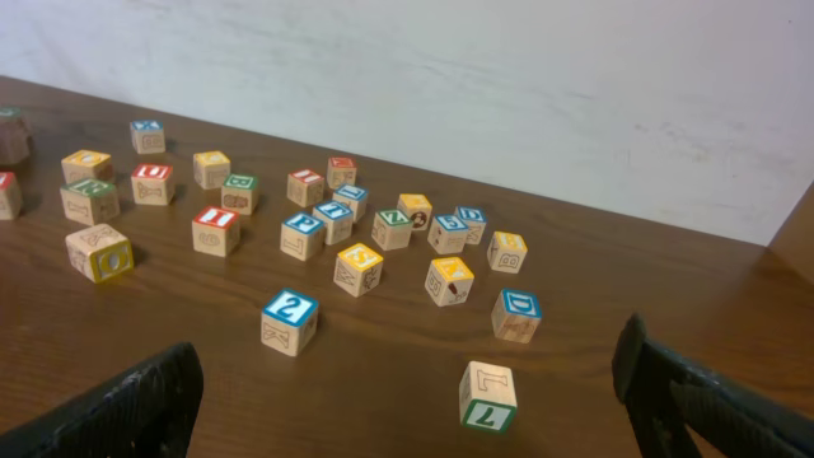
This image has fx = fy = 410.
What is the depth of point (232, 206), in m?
0.422
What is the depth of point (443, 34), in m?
0.524
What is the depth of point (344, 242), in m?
0.420
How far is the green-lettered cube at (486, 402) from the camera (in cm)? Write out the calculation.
True size ≈ 4.1 cm
Endpoints: (482, 428), (494, 366)
Size in the image = √((494 − 482)² + (428 − 366)²) = 63 px
Depth = focal length × true size ÷ size in the image = 410 × 4.1 ÷ 63 = 26.7 cm
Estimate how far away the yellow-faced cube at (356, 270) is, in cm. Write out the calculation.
True size ≈ 4.2 cm
Endpoints: (344, 289), (371, 249)
Size in the image = √((371 − 344)² + (289 − 249)²) = 48 px
Depth = focal length × true size ÷ size in the image = 410 × 4.2 ÷ 48 = 35.9 cm
